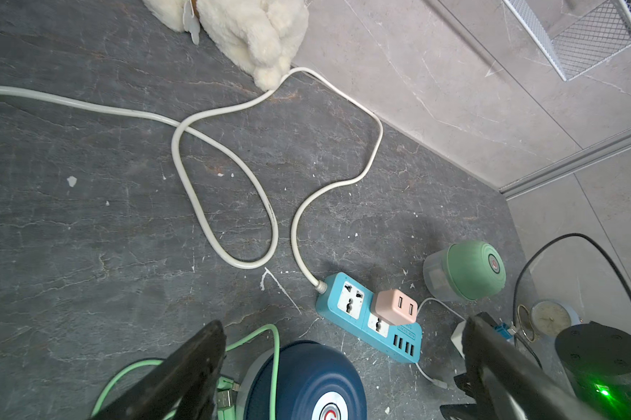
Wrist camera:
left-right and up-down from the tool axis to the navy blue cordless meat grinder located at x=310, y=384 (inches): left 0.9, down 3.8
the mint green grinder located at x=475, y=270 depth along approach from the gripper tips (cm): 22.0
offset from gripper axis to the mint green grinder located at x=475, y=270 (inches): right 7.9, down 6.7
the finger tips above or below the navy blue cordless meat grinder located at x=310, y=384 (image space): above
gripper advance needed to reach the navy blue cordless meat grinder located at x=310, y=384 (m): 0.033
